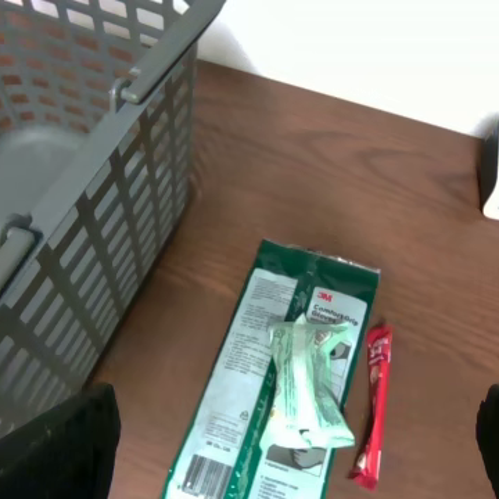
Q1. find the forward offset of the slim red sachet from the fingertips along the approach axis
Give it in m.
A1. 0.201 m

Q2. what's the side-to-side gap from the fingers to the slim red sachet
Give it in m.
A2. 0.063 m to the right

Q3. How much more forward travel do the fingers need to be level with the pale green pouch located at 307,422 (m)?
A3. 0.214 m

Q4. The green plastic glove pack located at 254,455 — how far ahead of the fingertips along the approach axis (m)?
A4. 0.208 m

Q5. How far is the slim red sachet from the tool's pointing line, up or down, in the wrist camera image (m)?
A5. 0.282 m down

Q6. pointing at the pale green pouch located at 307,422: required horizontal and vertical move
Give it in m.
A6. 0.011 m to the right / 0.233 m down

Q7. is the gripper right of the green plastic glove pack located at 254,455
A7. Yep

